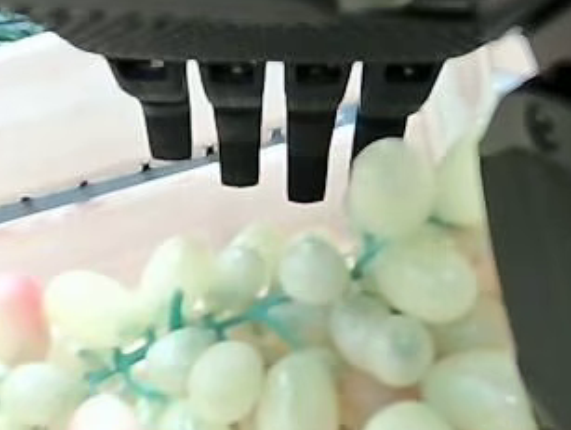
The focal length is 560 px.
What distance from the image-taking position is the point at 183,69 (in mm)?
116

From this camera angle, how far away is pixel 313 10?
6.4cm

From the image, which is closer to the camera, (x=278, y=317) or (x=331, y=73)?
(x=331, y=73)

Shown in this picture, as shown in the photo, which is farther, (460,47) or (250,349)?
(250,349)

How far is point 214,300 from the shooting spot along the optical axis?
0.496 ft

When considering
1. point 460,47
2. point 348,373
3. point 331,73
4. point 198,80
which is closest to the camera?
point 460,47

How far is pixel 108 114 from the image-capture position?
242 millimetres

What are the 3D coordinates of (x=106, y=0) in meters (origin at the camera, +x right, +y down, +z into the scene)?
(-0.020, -0.024, 0.065)

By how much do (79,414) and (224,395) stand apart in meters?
0.038

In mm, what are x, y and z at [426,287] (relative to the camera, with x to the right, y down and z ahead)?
(32, 16, 127)

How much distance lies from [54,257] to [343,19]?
198 mm

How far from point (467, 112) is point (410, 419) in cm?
9.9

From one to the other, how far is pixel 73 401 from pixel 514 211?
0.123 m

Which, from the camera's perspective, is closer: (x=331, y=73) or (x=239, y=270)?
(x=331, y=73)

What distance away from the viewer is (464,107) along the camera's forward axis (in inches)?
7.01

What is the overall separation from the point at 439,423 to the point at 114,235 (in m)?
0.154

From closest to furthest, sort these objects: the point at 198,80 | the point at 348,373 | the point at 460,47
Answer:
the point at 460,47 → the point at 348,373 → the point at 198,80

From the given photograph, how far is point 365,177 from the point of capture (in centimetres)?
13.2

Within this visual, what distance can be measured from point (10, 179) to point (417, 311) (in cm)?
19.3

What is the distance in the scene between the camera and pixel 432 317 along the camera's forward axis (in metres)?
0.127

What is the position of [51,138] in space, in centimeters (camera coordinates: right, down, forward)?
(-10.2, -3.3, 24.4)

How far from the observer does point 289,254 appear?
148mm

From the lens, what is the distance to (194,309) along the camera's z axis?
0.500 ft
